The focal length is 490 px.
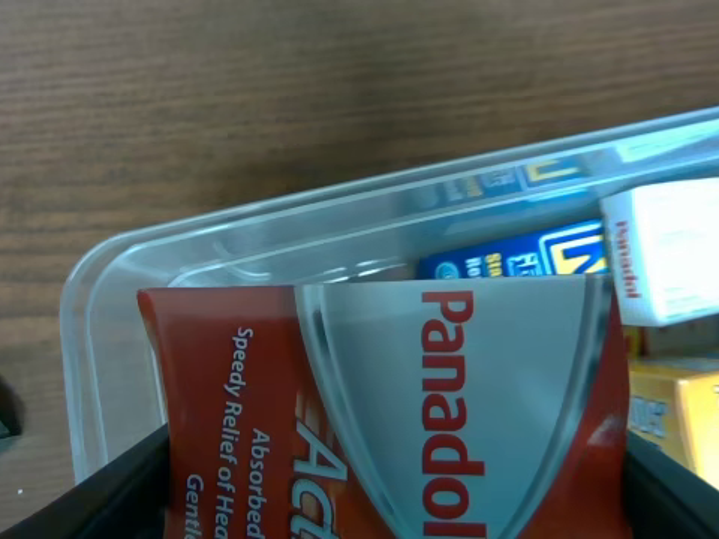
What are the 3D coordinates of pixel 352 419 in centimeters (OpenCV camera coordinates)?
(-0.1, 2.3, 7.4)

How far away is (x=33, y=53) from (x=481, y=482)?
0.916ft

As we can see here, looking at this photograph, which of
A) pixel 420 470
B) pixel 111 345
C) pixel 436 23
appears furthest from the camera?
pixel 436 23

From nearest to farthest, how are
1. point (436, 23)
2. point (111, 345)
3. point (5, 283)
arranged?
1. point (111, 345)
2. point (5, 283)
3. point (436, 23)

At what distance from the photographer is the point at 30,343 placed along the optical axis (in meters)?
0.22

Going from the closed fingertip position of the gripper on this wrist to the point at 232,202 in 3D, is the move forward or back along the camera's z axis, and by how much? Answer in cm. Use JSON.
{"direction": "forward", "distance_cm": 13.5}

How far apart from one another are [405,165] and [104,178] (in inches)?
5.58

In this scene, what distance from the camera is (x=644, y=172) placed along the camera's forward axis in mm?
176

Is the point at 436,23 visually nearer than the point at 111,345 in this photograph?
No

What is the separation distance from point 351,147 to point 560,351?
181 mm

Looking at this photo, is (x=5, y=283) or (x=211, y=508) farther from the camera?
(x=5, y=283)

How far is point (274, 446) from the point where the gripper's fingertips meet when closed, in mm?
26

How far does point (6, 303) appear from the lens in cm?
22.0

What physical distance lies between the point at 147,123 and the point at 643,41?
0.837 feet

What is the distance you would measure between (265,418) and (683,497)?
0.194ft

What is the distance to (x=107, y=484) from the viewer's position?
0.217 ft

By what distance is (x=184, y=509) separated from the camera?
7.7 cm

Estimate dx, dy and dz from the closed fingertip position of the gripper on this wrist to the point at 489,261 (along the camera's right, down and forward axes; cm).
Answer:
(4.9, -3.7, 9.7)

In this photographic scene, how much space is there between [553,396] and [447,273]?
0.392ft

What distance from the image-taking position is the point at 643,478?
6.9cm

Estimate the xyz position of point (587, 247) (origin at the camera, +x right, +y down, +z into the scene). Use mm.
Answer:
(93, -9, 194)

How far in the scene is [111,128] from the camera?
0.23m

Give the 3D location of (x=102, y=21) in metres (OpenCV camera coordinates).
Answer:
(-0.127, -0.122, 0.242)

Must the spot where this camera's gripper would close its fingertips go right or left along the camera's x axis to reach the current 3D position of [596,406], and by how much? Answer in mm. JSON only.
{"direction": "right", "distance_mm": 34}

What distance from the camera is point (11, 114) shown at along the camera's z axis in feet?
0.77

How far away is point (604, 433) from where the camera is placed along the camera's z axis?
71 mm

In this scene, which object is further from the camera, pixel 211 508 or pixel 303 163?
pixel 303 163
